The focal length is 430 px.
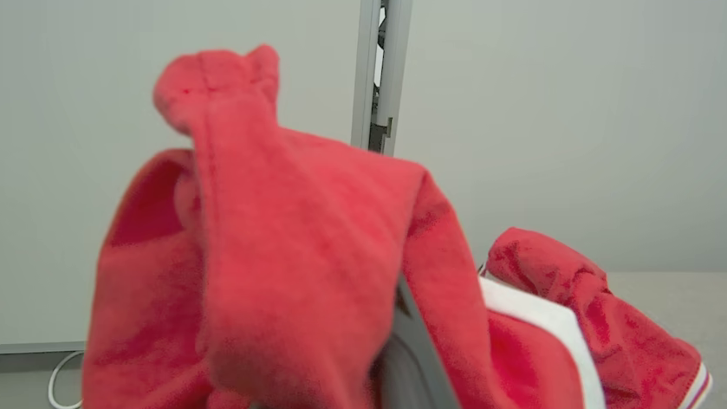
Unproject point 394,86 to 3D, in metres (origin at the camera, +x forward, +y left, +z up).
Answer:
(0.697, -0.049, 0.190)

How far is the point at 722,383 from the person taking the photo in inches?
13.59

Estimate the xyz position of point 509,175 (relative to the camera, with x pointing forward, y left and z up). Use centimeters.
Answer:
(79.5, -27.0, 5.3)

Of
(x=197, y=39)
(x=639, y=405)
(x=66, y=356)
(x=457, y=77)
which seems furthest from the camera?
(x=66, y=356)

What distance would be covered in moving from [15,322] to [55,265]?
145 millimetres

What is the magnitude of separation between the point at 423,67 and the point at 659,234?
65.7 centimetres

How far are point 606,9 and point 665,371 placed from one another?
0.64m

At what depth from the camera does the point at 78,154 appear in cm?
63.9

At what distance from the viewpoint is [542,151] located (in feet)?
2.58

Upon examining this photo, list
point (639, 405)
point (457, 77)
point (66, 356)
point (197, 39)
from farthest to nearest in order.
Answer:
point (66, 356) > point (457, 77) > point (197, 39) > point (639, 405)

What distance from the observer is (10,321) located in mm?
707

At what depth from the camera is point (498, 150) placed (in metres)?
0.77

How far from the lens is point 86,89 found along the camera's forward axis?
0.61m

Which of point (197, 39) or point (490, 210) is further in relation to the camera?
point (490, 210)

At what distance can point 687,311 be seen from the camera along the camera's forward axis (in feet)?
1.49

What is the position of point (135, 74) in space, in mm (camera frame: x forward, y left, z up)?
(617, 331, 189)

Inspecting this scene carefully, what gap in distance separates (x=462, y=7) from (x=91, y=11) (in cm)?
53.0

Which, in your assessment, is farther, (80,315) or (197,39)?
(80,315)

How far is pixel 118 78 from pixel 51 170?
180 mm

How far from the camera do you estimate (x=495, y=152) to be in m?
0.77

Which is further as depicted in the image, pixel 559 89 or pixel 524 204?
pixel 524 204

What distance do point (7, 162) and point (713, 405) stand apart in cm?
89.6

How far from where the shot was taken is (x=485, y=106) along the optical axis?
0.73 meters
